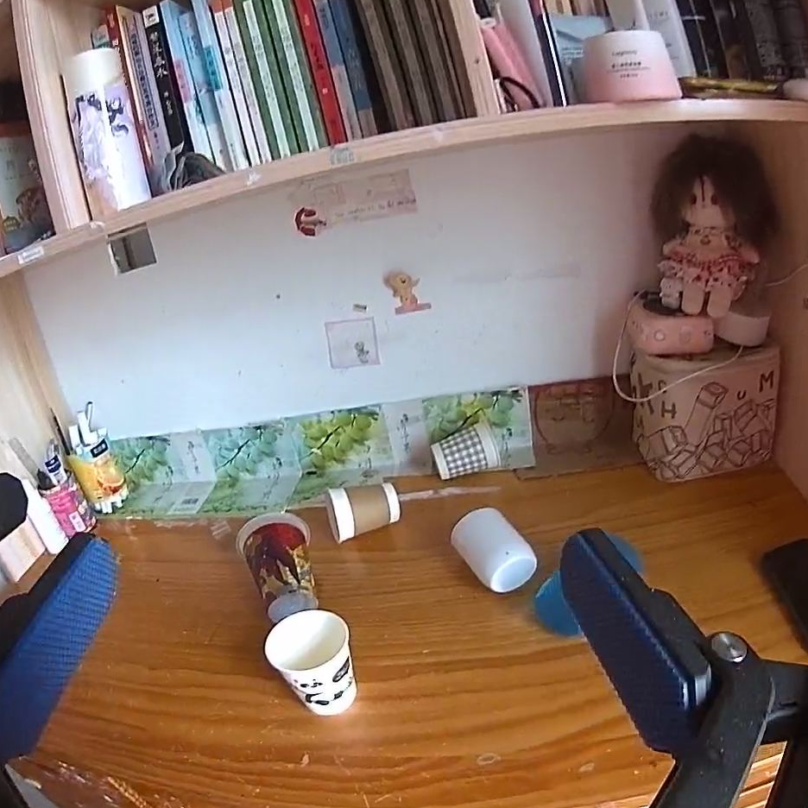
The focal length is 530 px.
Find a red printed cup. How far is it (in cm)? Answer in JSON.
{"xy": [272, 544], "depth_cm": 57.0}
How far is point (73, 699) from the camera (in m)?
0.460
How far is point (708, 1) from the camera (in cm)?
32.4
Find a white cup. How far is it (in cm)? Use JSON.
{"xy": [311, 645], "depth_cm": 43.0}
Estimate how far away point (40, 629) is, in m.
0.080
